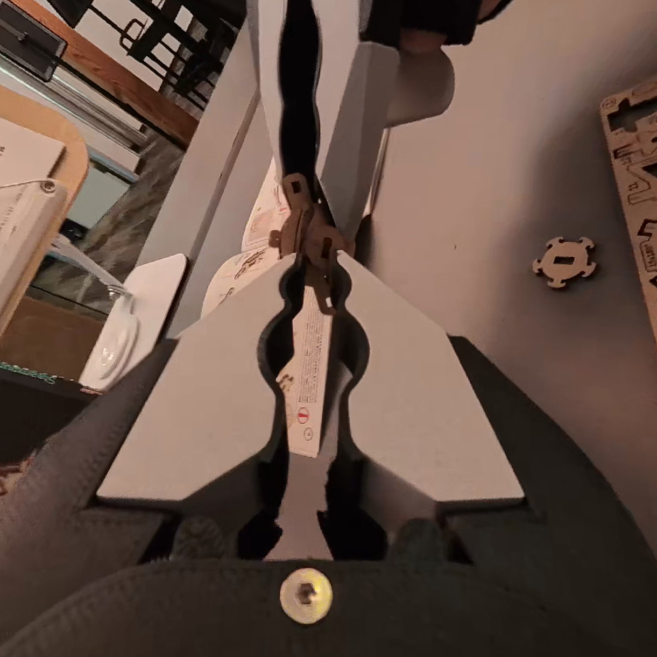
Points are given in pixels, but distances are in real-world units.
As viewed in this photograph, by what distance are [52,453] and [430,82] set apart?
6.31 inches

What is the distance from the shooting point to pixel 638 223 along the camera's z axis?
160 mm

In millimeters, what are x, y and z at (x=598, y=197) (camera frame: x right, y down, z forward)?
(111, -55, 176)

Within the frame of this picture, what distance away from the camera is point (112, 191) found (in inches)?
160.86

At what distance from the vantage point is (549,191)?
19.2 centimetres

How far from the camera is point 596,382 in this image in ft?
0.507

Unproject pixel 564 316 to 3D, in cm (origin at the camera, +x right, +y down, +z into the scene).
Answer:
(9.1, -0.6, 16.9)

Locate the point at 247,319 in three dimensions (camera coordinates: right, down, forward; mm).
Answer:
(-19, -3, 101)

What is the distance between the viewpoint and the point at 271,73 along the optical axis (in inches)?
6.35

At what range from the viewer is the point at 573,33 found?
0.213 meters

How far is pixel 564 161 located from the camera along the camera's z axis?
19.2 centimetres

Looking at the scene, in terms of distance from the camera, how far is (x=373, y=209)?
0.272 metres

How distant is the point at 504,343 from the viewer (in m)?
0.182
